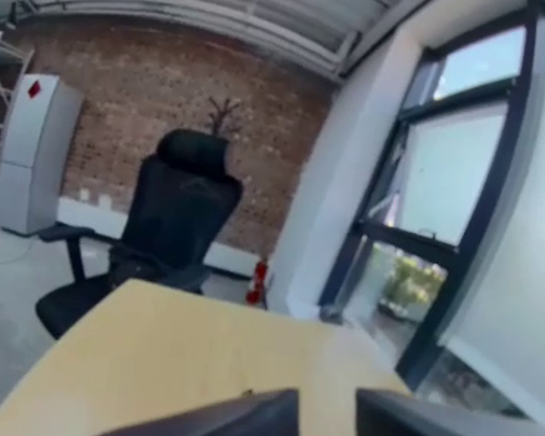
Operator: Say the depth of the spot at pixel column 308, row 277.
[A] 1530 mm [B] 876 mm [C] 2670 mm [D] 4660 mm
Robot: [A]
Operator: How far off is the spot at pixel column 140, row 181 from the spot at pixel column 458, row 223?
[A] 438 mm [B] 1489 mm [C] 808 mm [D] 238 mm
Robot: [B]
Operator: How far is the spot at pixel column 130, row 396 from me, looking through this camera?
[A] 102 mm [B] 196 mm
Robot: [B]
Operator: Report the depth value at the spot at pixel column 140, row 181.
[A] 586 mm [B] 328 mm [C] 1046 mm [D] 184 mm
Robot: [C]
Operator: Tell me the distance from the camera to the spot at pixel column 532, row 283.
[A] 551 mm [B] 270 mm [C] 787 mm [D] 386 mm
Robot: [D]
